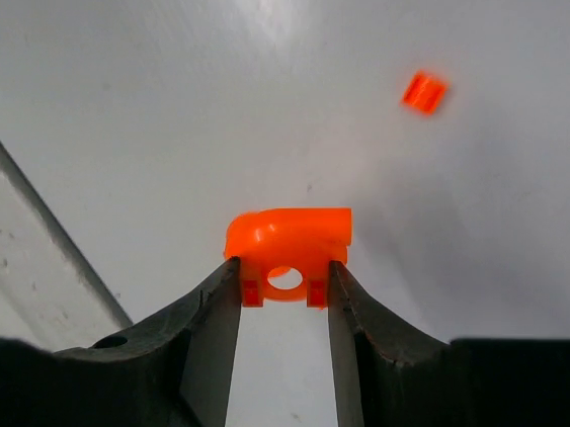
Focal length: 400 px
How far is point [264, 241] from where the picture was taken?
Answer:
14.3 centimetres.
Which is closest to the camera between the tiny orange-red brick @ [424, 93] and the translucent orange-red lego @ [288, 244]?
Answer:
The translucent orange-red lego.
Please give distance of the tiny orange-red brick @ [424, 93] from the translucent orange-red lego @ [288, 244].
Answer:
10.1 centimetres.
